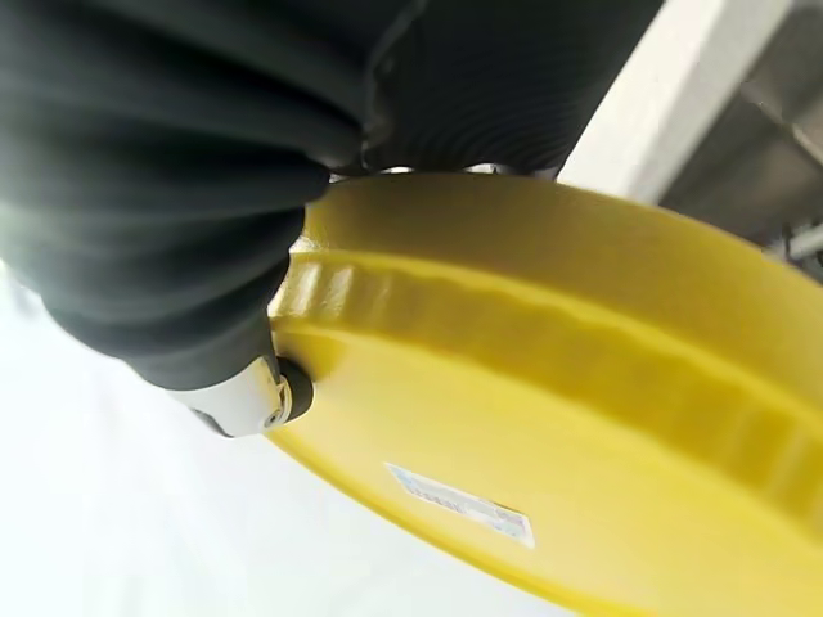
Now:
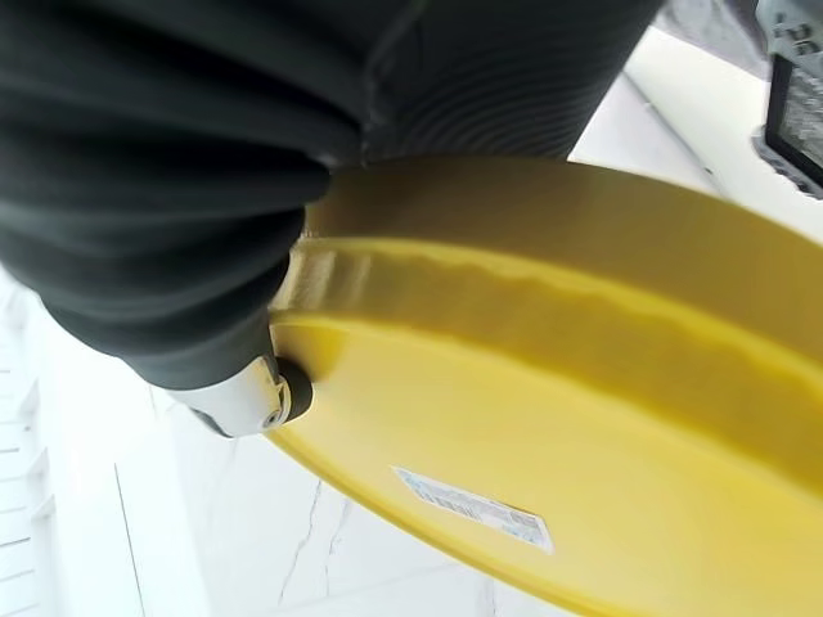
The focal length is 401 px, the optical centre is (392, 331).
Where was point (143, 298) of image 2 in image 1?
on the gripper
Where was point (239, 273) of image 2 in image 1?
on the gripper
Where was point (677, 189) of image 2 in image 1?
moved
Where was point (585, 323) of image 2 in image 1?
moved
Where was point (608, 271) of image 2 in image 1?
moved
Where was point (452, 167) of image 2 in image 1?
moved
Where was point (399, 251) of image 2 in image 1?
moved
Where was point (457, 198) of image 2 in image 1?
moved
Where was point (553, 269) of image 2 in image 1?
moved
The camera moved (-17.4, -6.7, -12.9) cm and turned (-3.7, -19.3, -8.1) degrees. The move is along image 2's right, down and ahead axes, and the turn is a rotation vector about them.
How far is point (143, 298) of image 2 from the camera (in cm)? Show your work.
Same point in image 1: it moves with the camera, so can't triangulate
Depth by eye ≈ 5.8 cm
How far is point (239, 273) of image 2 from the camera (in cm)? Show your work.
Same point in image 1: it moves with the camera, so can't triangulate
Depth by eye ≈ 6.1 cm
